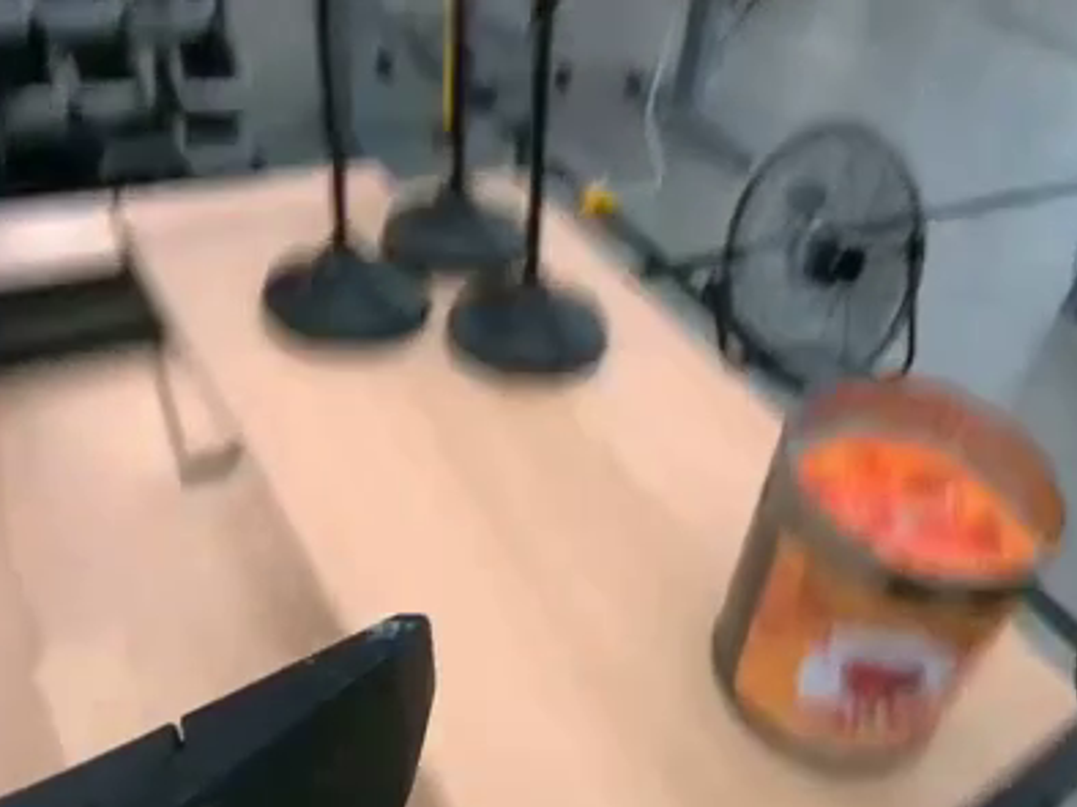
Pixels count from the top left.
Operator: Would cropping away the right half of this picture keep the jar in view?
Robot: no
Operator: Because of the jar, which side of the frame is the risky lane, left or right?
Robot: right
